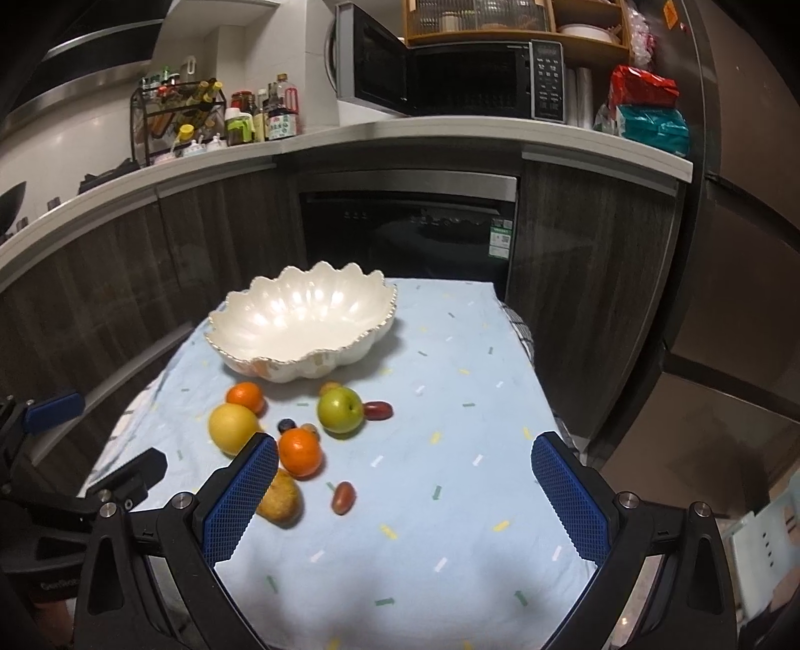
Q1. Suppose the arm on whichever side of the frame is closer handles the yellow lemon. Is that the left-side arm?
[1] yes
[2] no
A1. 1

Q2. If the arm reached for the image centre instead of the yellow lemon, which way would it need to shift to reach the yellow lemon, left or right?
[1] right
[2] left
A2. 2

